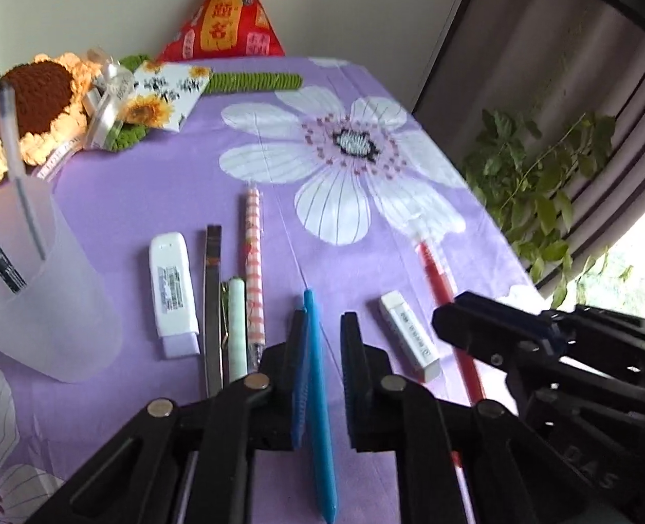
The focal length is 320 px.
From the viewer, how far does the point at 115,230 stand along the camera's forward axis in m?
0.192

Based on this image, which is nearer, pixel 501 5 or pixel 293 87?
pixel 293 87

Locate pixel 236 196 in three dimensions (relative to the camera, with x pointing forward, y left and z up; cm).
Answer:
(23.3, 6.6, 5.0)

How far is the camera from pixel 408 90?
2.508ft

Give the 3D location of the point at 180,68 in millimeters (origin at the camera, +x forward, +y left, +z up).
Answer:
(266, 155, 204)

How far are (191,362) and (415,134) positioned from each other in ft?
1.064

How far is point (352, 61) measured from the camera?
63.1cm

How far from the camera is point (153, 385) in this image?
14.9 cm

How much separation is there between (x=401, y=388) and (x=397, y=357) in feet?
0.399

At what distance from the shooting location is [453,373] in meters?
0.191

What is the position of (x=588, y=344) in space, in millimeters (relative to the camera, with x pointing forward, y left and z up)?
(99, -117, -39)

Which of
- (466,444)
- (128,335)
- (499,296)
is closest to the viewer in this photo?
(466,444)

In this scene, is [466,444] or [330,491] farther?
[330,491]

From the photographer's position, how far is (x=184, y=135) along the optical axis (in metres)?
0.256

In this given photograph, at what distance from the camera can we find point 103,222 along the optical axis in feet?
0.631

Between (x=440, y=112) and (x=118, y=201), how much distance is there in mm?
868

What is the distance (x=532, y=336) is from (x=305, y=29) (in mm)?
673

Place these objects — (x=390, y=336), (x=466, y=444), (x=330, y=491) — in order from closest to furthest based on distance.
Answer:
(x=466, y=444) < (x=330, y=491) < (x=390, y=336)

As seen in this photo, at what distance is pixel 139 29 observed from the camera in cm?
38.3

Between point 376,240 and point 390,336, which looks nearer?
point 390,336

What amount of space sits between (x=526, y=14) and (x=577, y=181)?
0.409 m

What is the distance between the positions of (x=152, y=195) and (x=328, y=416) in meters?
0.198

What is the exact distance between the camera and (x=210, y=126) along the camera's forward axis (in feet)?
0.886
